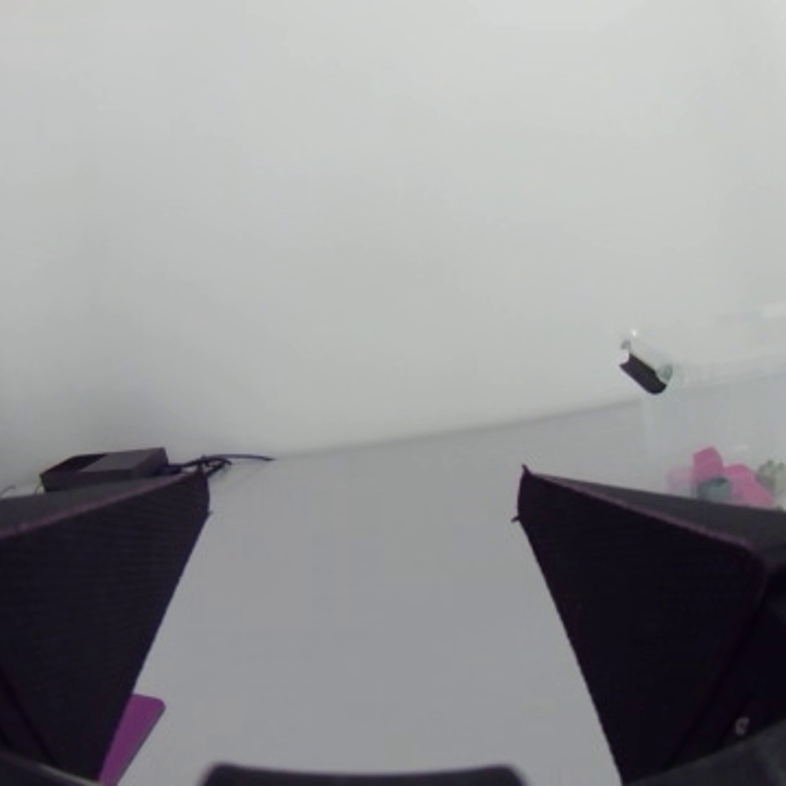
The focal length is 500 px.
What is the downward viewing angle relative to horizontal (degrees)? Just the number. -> 12
